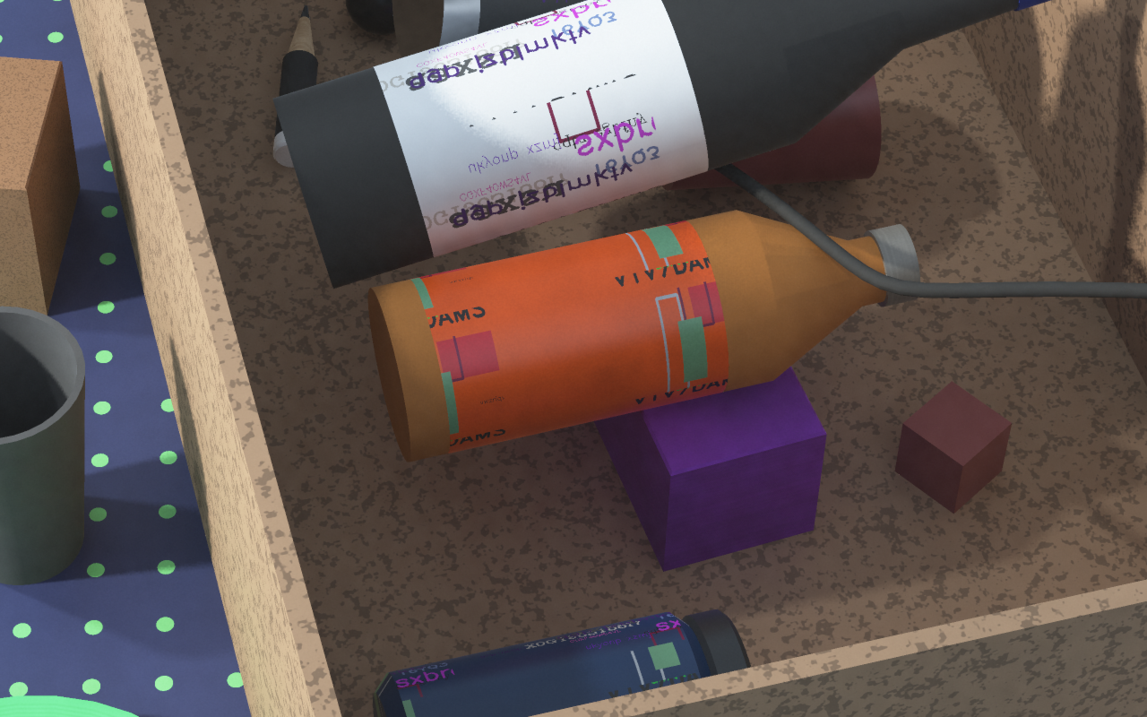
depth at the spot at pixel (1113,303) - 129 centimeters
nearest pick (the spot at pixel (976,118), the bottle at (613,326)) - the bottle at (613,326)
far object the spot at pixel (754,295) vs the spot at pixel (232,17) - the spot at pixel (232,17)
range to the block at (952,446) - 121 centimeters
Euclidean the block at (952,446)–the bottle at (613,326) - 17 centimeters
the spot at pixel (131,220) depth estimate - 129 centimeters
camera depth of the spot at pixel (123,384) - 127 centimeters
